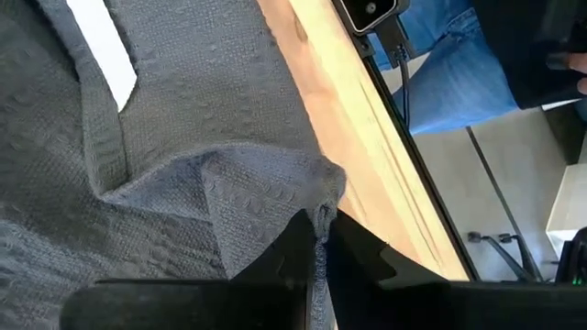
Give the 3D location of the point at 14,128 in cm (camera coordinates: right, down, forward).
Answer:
(-11.8, -1.6, 12.3)

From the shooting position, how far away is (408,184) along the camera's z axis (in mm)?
274

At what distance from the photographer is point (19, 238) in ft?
0.38

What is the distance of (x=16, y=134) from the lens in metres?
0.12

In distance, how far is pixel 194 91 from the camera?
6.00 inches

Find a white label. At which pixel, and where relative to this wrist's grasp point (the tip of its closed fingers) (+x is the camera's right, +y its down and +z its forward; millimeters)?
(102,50), offset (-105, -77, 35)

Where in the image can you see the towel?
(323, 203)

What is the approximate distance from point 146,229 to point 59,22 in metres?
0.11

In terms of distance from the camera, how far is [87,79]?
143 millimetres

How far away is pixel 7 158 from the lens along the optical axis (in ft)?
0.39

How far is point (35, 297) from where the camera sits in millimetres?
117

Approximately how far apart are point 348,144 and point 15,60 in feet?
0.66

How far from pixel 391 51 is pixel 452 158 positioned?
185.0 cm

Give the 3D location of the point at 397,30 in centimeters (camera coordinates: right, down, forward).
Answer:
(8.8, -11.9, 25.5)

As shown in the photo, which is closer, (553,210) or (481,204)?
(481,204)

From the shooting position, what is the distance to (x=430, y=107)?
0.75 metres

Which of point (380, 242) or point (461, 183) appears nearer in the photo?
point (380, 242)

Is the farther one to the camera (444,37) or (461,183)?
(461,183)

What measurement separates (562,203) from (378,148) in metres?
3.38
